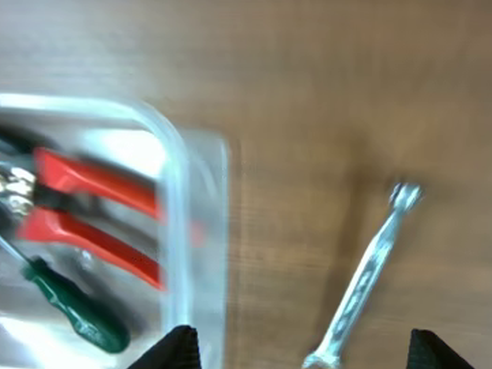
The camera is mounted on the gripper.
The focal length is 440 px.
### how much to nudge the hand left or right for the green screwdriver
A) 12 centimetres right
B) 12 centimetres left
B

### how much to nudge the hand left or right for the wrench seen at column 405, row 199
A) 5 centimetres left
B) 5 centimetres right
B

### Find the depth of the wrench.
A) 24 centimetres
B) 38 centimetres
A

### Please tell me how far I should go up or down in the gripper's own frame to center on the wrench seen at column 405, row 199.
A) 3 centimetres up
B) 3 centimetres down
B

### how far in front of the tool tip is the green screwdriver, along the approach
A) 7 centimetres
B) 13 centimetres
B

